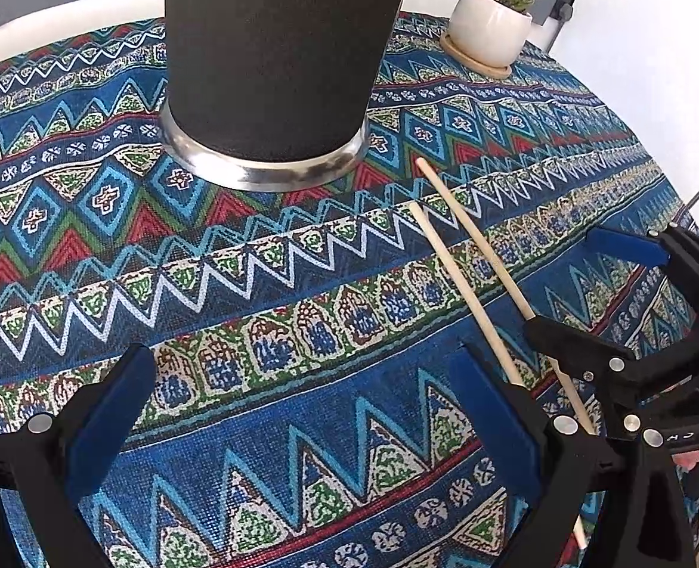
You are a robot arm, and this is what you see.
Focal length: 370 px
How far away does pixel 109,307 sit from the point where this was shot (inches)? Number only.
Answer: 4
What depth would a depth sensor at the camera report for the black utensil holder located at 285,5 (inches)? Number only.
Answer: 4
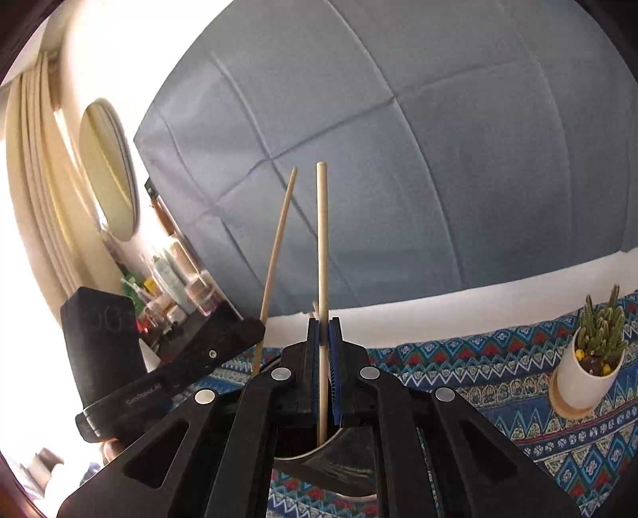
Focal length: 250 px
How far away does pixel 448,106 sit from the point where this was shot (inches)? Number only.
Answer: 8
What depth would a depth sensor at the camera report for pixel 191,372 (inches)? Number only.
Answer: 5
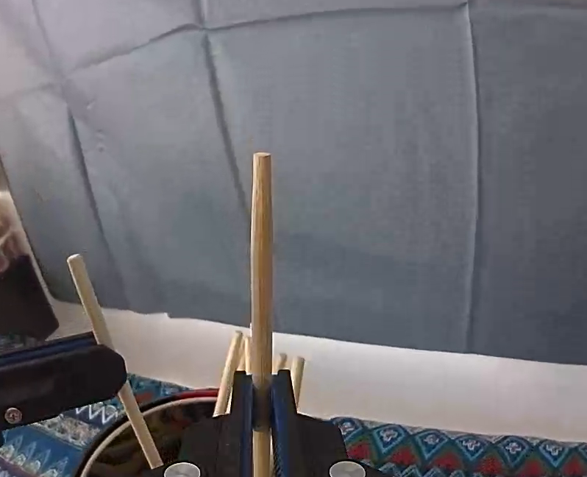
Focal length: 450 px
How far away does the round metal container located at 98,461 sit from the point where this was shot (inches)? Number only.
Answer: 6
What depth would a depth sensor at the camera report for pixel 18,218 (inches)? Number only.
Answer: 22
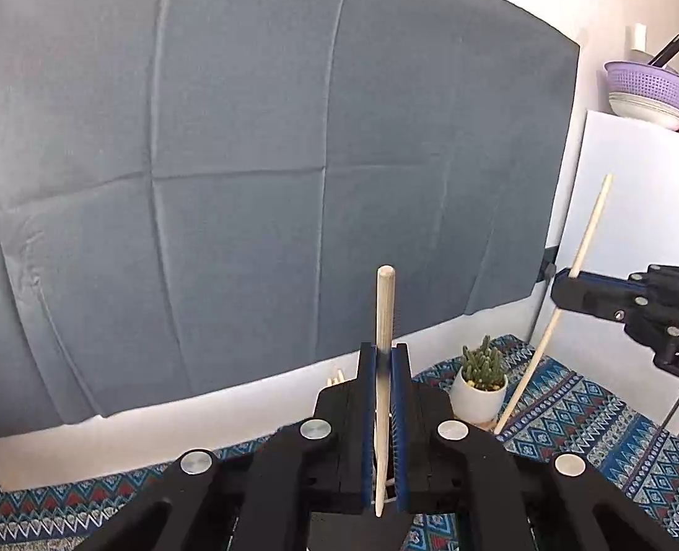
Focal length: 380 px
How far away does the blue patterned tablecloth located at 573,415 sit from the point where this was shot (inches)? Number only.
Answer: 20
What depth would a depth sensor at the camera report for the black utensil cup located at 357,548 (inches)? Number only.
Answer: 10
